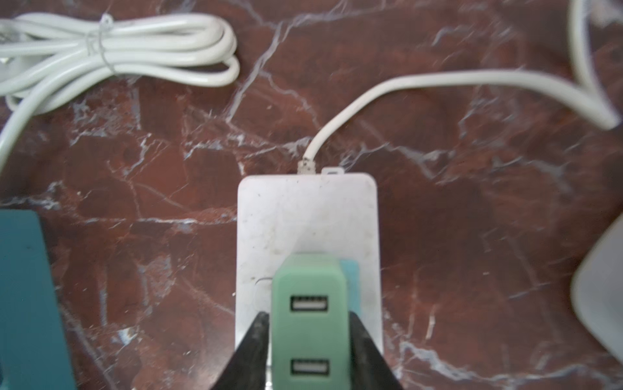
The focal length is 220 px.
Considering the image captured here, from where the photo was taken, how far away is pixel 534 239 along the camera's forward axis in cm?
14.3

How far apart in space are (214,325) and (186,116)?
0.457ft

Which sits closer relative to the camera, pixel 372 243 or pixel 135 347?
pixel 372 243

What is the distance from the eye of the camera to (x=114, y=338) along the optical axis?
5.89 inches

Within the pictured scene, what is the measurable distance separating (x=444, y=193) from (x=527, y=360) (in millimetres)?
107

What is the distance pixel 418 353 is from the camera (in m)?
0.14

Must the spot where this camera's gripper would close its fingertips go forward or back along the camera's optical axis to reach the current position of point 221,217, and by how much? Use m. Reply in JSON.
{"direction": "forward", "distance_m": 0.060}

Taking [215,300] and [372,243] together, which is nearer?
[372,243]

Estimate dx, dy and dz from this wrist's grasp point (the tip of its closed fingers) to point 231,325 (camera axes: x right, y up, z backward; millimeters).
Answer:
(-47, -30, -52)

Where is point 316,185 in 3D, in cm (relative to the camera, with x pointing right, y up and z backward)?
(0.7, 0.5, -11.5)

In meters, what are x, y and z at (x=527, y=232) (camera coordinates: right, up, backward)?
(0.147, -0.022, -0.143)

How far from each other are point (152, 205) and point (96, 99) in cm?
9.1

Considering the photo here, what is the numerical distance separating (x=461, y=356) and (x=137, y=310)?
21.5 centimetres

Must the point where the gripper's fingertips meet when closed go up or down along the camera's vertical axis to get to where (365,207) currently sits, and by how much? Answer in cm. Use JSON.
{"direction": "up", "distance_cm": 4.5}

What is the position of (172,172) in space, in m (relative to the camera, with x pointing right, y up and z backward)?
(-0.095, 0.016, -0.159)

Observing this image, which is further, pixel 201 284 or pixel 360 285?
pixel 201 284

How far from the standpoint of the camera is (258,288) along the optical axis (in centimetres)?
11.2

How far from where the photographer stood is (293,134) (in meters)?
0.16

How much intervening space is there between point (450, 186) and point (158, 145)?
0.21 metres

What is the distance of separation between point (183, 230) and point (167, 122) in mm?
76

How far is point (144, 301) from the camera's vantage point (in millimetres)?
151

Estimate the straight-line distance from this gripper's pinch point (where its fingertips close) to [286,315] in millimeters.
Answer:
29

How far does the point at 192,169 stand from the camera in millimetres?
159

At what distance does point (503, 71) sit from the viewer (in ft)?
0.50

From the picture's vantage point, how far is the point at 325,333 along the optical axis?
0.07 metres
